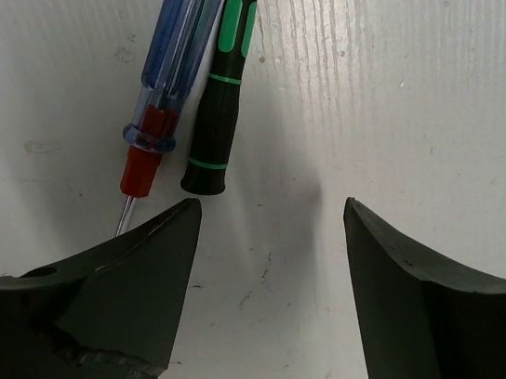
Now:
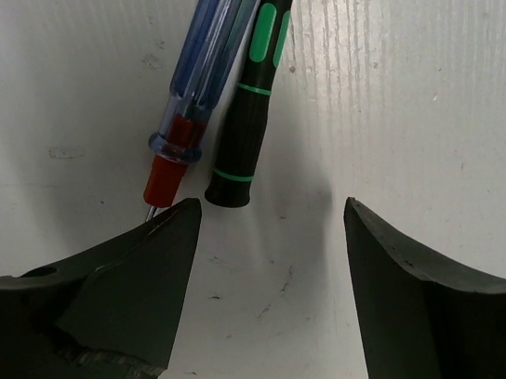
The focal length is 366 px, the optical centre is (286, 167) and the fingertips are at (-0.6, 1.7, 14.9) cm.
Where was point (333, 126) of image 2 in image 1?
[304, 114]
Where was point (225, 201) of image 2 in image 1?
[201, 189]
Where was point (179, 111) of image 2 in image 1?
[152, 102]
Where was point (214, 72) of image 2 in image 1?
[183, 63]
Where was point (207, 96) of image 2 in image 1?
[178, 86]
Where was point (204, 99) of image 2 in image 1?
[175, 90]
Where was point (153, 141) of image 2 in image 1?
[127, 132]
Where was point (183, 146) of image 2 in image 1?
[157, 136]
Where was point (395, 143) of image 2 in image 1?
[366, 129]
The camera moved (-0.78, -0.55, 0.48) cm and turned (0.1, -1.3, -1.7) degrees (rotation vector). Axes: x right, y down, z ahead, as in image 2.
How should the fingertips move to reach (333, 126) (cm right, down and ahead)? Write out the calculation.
Same point in image 1: (304, 114)
Lens distortion: small
With the camera's turn undone = (304, 114) rotated by (-0.1, 1.3, 1.7) degrees = (314, 115)
Shift in x = 314 - 333 = -19 px
Pixels from centre = 314 - 286 = 28 px
Depth = (focal length × move right - pixels from centre × move ahead) / shift = (366 × (-0.78) - 28 × 0.48) / (-19) = (-285.48 - 13.44) / (-19) = -298.92 / (-19) = 15.7 cm
Right of the camera = (x - centre x) × depth / focal length = (333 - 286) × 15.7 / 366 = 2.0 cm
Down from the camera = (y - centre y) × depth / focal length = (126 - 167) × 15.7 / 366 = -1.8 cm
From the fingertips = (right, down, depth) - fingertips = (2.0, -1.8, 15.7) - (-0.6, 1.7, 14.9) = (2.6, -3.5, 0.8) cm
If I closed now, would that point be between the fingertips? no
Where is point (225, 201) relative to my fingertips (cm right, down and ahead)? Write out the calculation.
Same point in image 1: (201, 189)
Lens distortion: small
With the camera's turn undone = (201, 189) rotated by (-0.1, 1.3, 1.7) degrees = (209, 187)
Shift in x = 209 - 225 = -16 px
Pixels from centre = 209 - 286 = -77 px
Depth = (focal length × move right - pixels from centre × move ahead) / shift = (366 × (-0.78) - (-77) × 0.48) / (-16) = (-285.48 - (-36.96)) / (-16) = -248.52 / (-16) = 15.5 cm
Right of the camera = (x - centre x) × depth / focal length = (225 - 286) × 15.5 / 366 = -2.6 cm
Down from the camera = (y - centre y) × depth / focal length = (201 - 167) × 15.5 / 366 = 1.4 cm
From the fingertips = (right, down, depth) - fingertips = (-2.6, 1.4, 15.5) - (-0.6, 1.7, 14.9) = (-2.0, -0.3, 0.6) cm
If I closed now, would that point be between the fingertips? maybe
